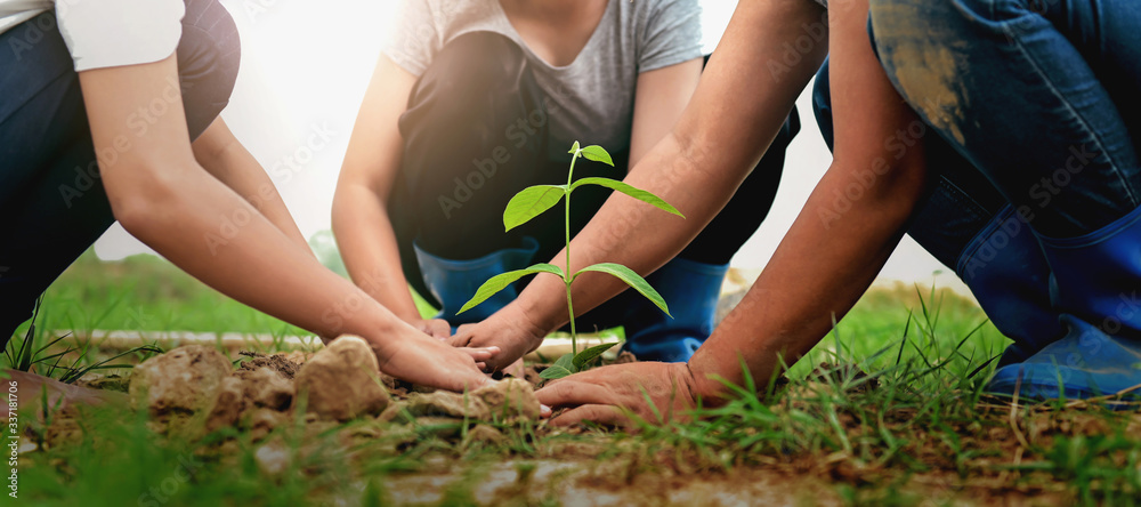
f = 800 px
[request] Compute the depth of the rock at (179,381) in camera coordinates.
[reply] That's 75.7 centimetres.
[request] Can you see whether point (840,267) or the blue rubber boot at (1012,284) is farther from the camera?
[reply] That's the blue rubber boot at (1012,284).
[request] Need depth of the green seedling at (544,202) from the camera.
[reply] About 85.1 centimetres.
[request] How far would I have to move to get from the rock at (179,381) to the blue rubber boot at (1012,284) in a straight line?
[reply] I get 89.5 centimetres.
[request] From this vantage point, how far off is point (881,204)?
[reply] That's 75.3 centimetres.
